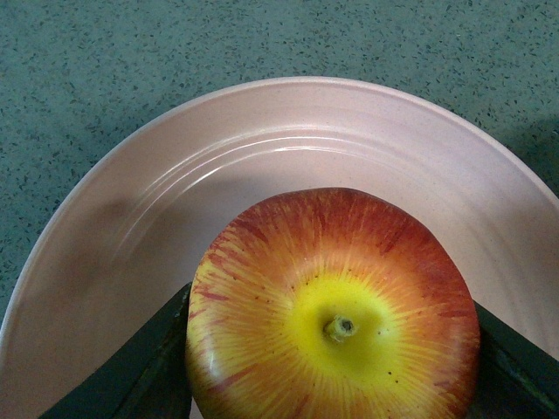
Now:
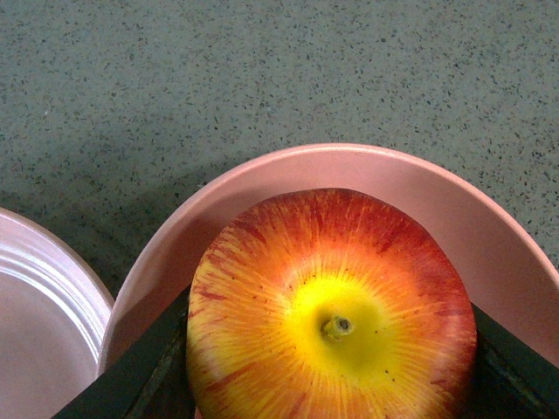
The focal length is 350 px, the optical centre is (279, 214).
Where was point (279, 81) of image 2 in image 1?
out of view
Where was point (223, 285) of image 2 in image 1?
moved
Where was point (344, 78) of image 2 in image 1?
out of view
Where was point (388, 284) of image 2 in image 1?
moved
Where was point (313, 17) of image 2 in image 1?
out of view
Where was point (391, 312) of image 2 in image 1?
moved
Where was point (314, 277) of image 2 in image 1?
moved
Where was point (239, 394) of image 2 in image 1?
moved
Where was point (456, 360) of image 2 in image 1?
on the gripper
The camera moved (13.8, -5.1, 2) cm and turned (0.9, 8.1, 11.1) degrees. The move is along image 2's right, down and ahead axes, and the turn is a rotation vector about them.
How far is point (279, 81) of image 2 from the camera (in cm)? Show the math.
Same point in image 1: out of view, so can't triangulate
Estimated depth: about 19.5 cm
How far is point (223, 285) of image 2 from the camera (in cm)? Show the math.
Same point in image 1: it moved, so can't triangulate
Estimated depth: about 7.3 cm
